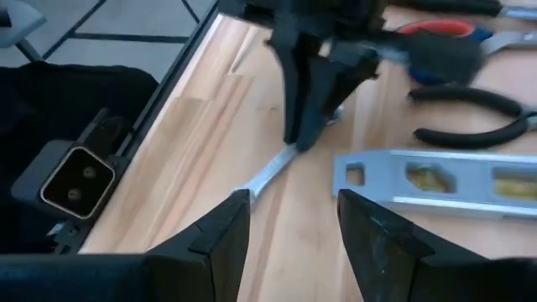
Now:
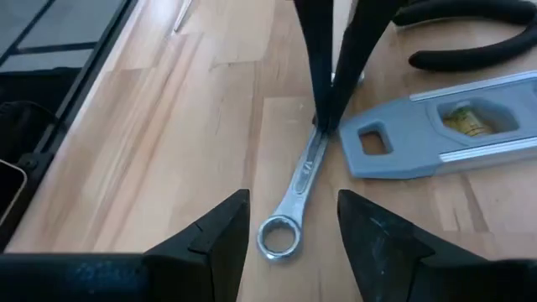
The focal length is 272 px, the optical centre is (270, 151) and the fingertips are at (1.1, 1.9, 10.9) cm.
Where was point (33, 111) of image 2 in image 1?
[122, 126]
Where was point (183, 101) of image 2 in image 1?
[232, 134]
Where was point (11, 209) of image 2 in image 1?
[101, 200]
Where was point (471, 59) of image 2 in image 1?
[460, 142]
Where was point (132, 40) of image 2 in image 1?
[197, 72]
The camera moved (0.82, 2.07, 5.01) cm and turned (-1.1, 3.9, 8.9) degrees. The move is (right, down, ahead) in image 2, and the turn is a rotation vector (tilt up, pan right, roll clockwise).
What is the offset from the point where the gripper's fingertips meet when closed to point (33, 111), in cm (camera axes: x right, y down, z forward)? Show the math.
Same point in image 1: (122, 126)
Lens distortion: small
Corrected for the turn = (122, 126) rotated by (1.1, -3.9, -8.9) degrees = (94, 145)
Shift in x = 94 − 33 = 61 px
Pixels from centre = 94 − 270 = -176 px
Depth = (focal length × move right − pixels from centre × move ahead) / shift = (272 × 0.82 − (-176) × 5.01) / 61 = (223.04 − (-881.76)) / 61 = 1104.8 / 61 = 18.1 cm
Right of the camera ≈ -16.0 cm
Down from the camera ≈ -2.7 cm
From the fingertips = (right, down, depth) − fingertips = (-16.0, -2.7, 18.1) − (1.1, 1.9, 10.9) = (-17.1, -4.6, 7.2) cm
Between the fingers? no
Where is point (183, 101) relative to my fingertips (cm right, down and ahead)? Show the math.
Same point in image 1: (232, 134)
Lens distortion: small
Corrected for the turn = (232, 134) rotated by (1.1, -3.9, -8.9) degrees = (210, 136)
Shift in y = 136 − 101 = 35 px
Pixels from centre = 136 − 151 = -15 px
Depth = (focal length × move down − pixels from centre × move ahead) / shift = (272 × 2.07 − (-15) × 5.01) / 35 = (563.04 − (-75.15)) / 35 = 638.19 / 35 = 18.2 cm
Right of the camera = (x − centre x) × depth / focal length = (183 − 270) × 18.2 / 272 = -5.8 cm
Down from the camera = (y − centre y) × depth / focal length = (101 − 151) × 18.2 / 272 = -3.3 cm
From the fingertips = (right, down, depth) − fingertips = (-5.8, -3.3, 18.2) − (1.1, 1.9, 10.9) = (-6.9, -5.2, 7.3) cm
Between the fingers? no
